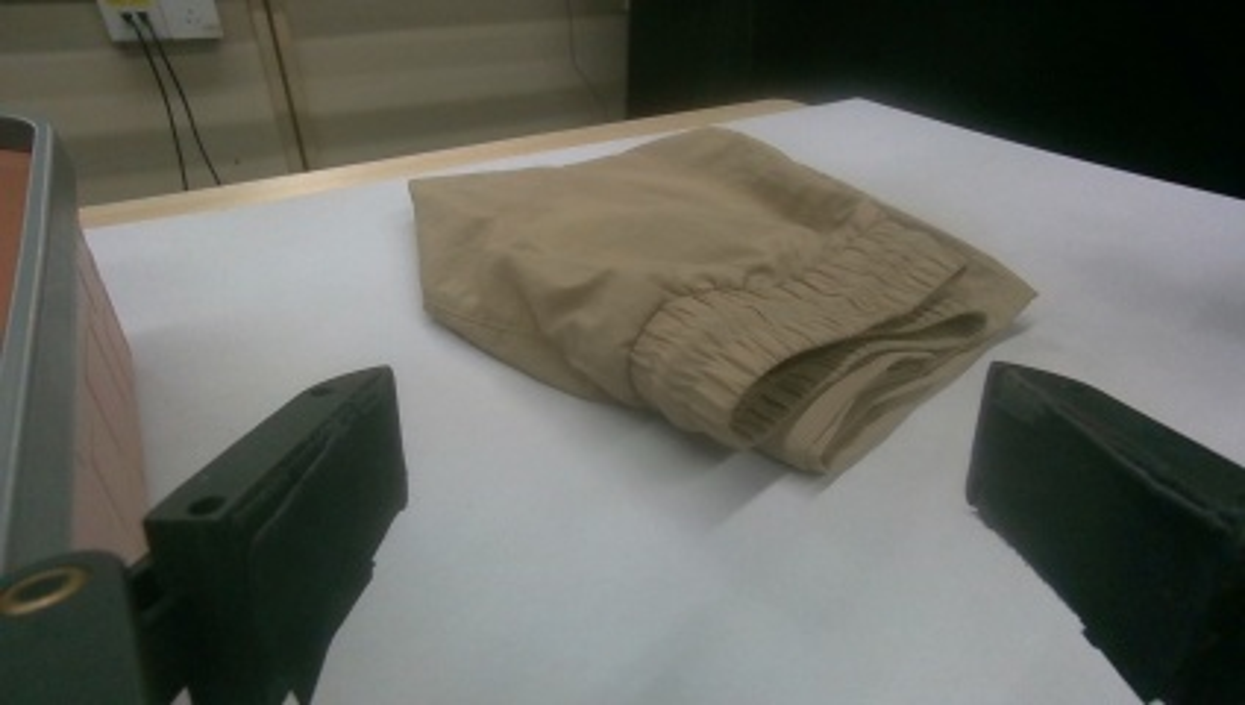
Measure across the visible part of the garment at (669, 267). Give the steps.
Actual span ~ 29.0 cm
Opposite edges: (416, 182), (961, 367)
Span in the image = sqrt((961 - 416)**2 + (367 - 182)**2) = 576 px
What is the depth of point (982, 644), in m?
0.171
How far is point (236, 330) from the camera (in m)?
0.275
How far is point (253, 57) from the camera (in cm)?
124.2
